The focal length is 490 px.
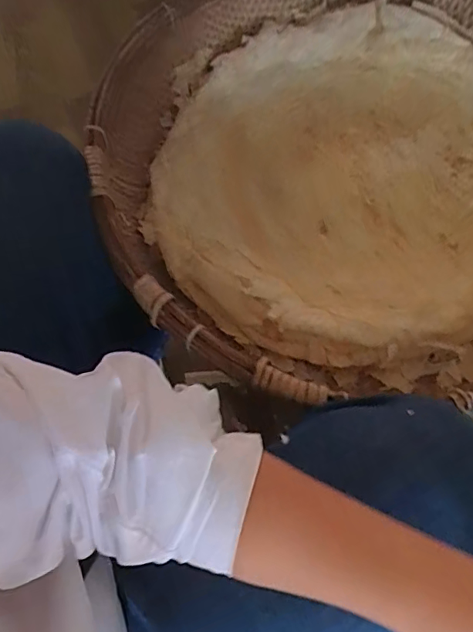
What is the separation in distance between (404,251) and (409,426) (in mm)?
328

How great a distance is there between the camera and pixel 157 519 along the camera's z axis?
0.248 metres

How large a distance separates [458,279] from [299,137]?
30.6 centimetres

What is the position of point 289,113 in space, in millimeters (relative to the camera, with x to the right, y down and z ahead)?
(80, -296, 738)

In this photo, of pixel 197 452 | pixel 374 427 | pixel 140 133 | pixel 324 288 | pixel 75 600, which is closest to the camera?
pixel 197 452

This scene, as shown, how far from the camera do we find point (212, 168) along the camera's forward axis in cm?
70.0

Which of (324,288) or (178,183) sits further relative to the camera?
(178,183)

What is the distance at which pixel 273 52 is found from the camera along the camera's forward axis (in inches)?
30.78

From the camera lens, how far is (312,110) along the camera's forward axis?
73.5 cm

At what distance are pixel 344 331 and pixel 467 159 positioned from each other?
0.323m

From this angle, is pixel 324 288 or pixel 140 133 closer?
pixel 324 288

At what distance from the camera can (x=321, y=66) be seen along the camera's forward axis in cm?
76.9

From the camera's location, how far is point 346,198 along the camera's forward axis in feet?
2.212

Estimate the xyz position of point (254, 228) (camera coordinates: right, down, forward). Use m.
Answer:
(0.024, -0.115, 0.654)

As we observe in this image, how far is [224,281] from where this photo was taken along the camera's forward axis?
0.595m

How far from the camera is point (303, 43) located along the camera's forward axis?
2.583 ft

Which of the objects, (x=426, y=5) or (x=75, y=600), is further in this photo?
(x=426, y=5)

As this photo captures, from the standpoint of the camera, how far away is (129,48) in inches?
27.84

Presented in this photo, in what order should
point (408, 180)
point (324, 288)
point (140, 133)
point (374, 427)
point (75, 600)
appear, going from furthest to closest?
point (140, 133)
point (408, 180)
point (324, 288)
point (374, 427)
point (75, 600)

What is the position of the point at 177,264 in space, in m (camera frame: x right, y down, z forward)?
(-0.075, -0.066, 0.648)

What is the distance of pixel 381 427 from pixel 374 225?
1.186ft

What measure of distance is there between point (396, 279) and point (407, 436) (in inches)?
11.50

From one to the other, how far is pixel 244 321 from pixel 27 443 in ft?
1.281
